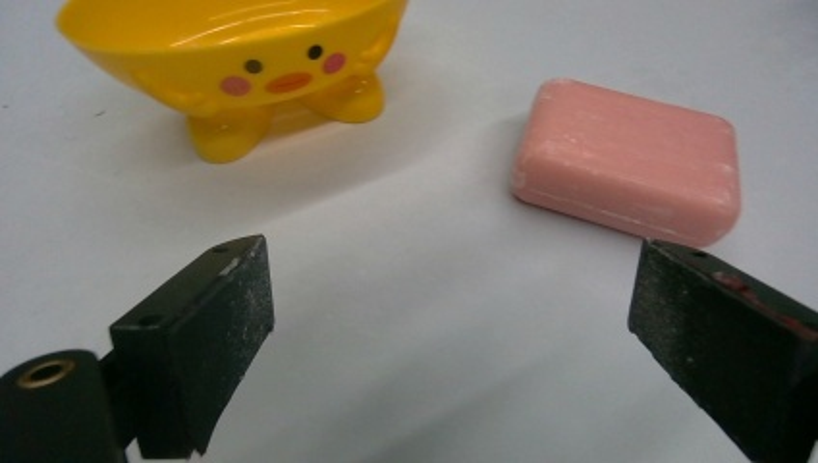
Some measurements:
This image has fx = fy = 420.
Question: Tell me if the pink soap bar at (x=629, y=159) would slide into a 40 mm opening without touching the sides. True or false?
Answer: false

